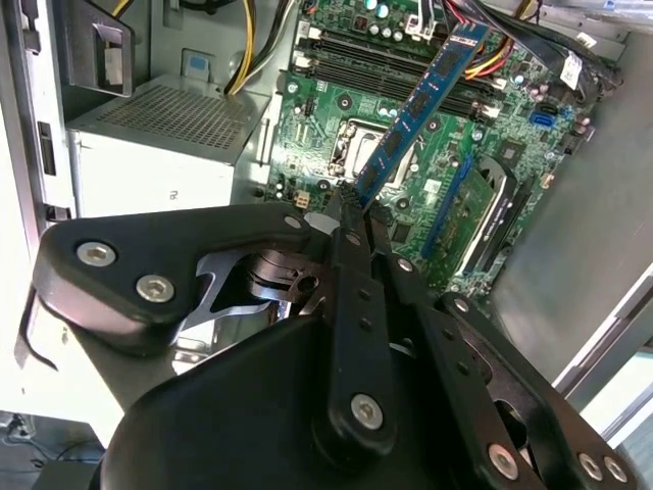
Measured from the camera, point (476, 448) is 0.065 m away.
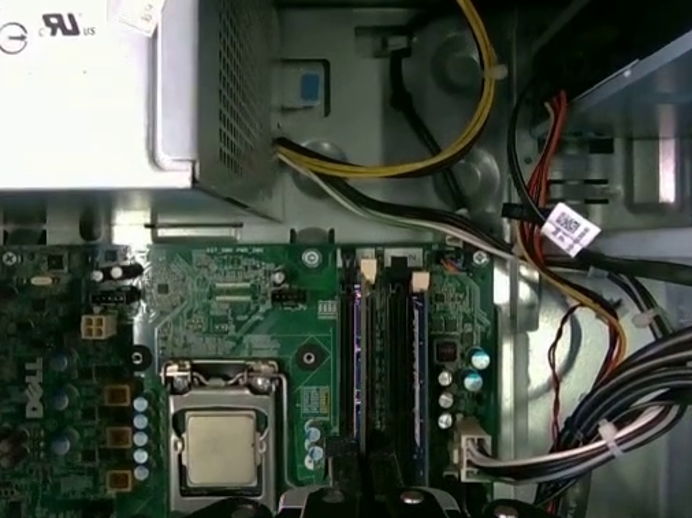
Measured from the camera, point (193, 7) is 0.092 m away.
